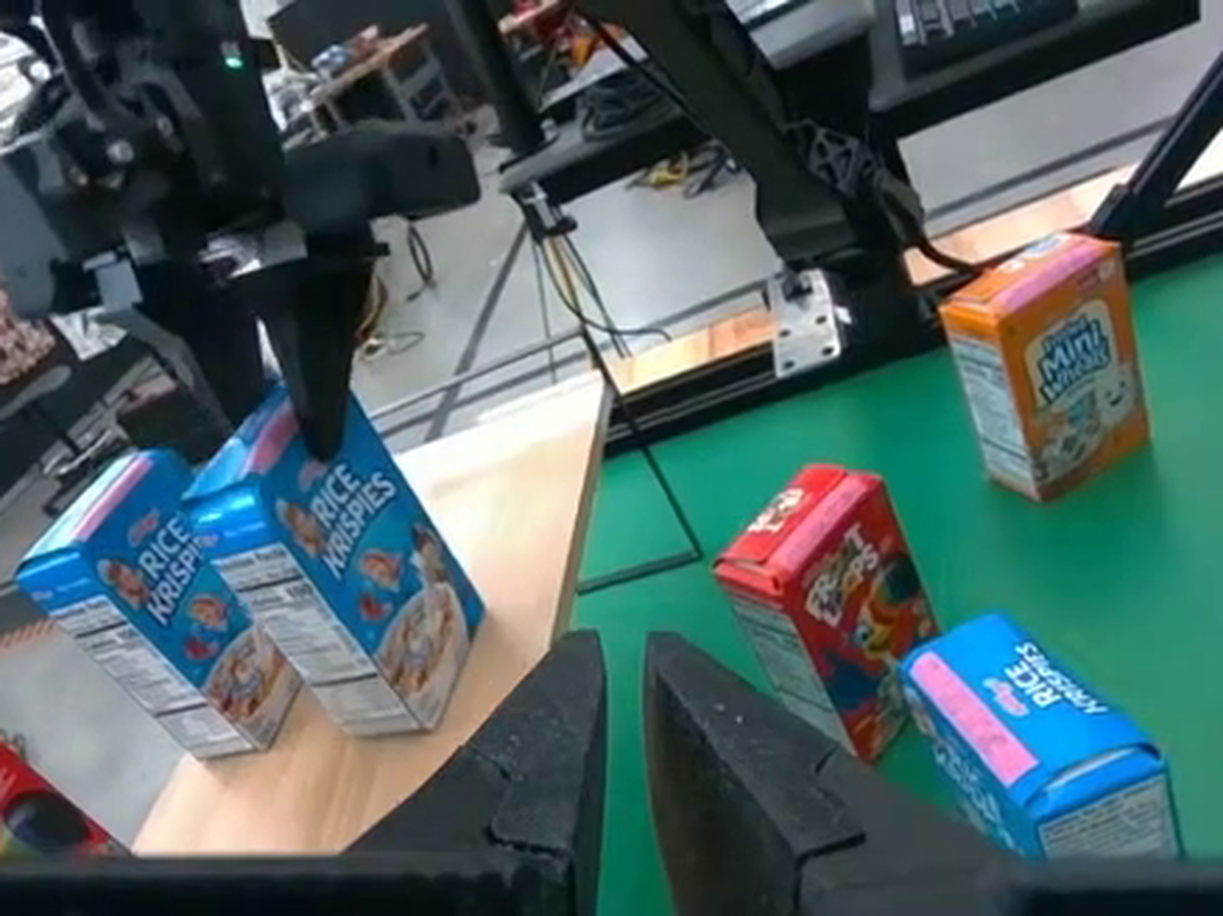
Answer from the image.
To centre the red cereal box at pixel (816, 573) by extending the frame, which side should I extend, left or right?
Options: right | left
-> right
Placing a thin print of this photo face down on a lightbox and looking down through the paper, which side would the blue cereal box at pixel (121, 576) appear on: right or left?
Options: right | left
-> right
